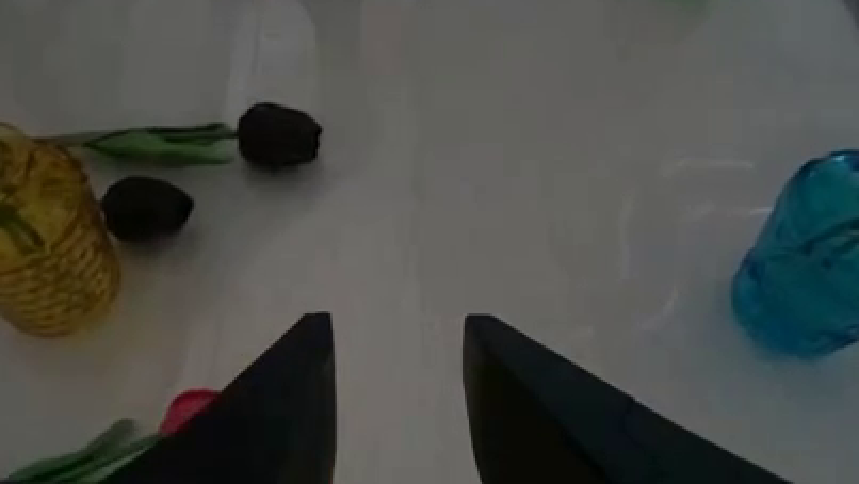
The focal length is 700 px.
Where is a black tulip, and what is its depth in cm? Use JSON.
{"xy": [278, 131], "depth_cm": 37.2}
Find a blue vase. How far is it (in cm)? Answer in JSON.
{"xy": [832, 282], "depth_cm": 27.3}
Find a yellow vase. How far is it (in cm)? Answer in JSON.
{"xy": [37, 265], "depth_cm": 28.4}
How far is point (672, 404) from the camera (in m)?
0.309
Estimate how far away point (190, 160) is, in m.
0.394
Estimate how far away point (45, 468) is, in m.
0.290
